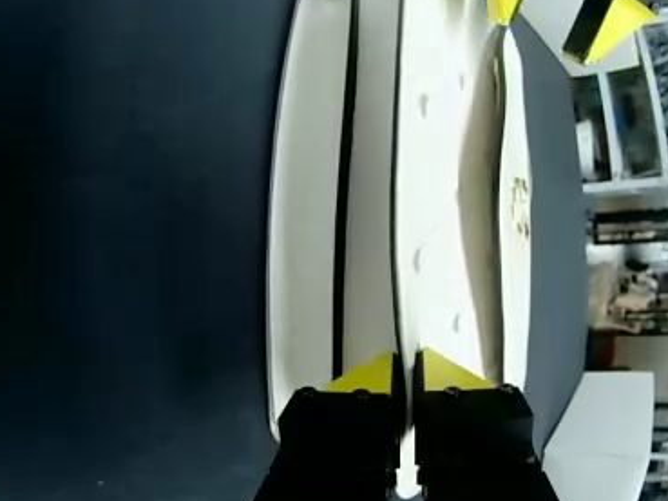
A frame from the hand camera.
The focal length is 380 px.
How far away does the surface at (324, 123) sit from the point where this was shot (centimetres)?

13.5 cm

What distance separates the surface at (330, 56) from the camera (centimetres)?

13.7 cm

Tell me: the surface at (364, 127) or the surface at (525, 418), which is nearer the camera?

The surface at (525, 418)

